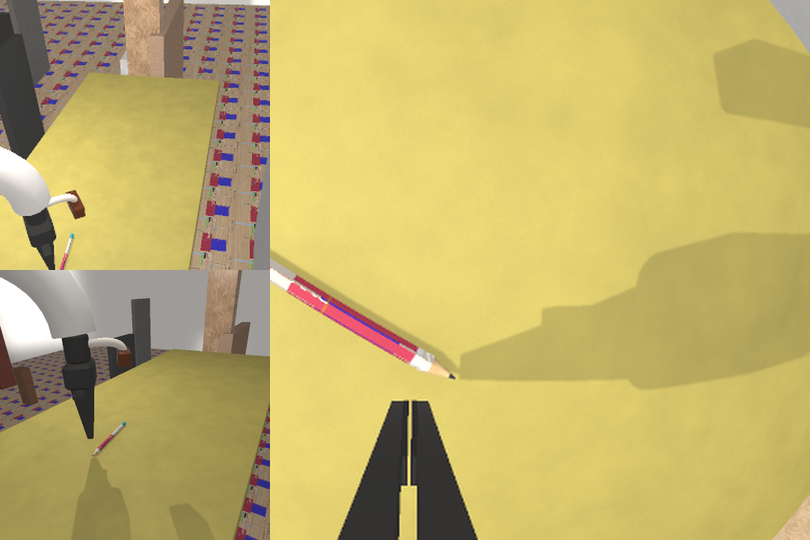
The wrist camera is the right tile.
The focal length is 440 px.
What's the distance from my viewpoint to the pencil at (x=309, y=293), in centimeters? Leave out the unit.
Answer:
15.5
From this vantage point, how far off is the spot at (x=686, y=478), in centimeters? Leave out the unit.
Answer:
24.2
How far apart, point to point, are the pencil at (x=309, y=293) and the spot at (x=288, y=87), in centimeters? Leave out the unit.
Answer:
8.6
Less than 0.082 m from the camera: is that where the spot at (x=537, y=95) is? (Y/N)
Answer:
N
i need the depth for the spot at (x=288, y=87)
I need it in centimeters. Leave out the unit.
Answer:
14.6
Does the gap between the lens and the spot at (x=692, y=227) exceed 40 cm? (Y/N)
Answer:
N
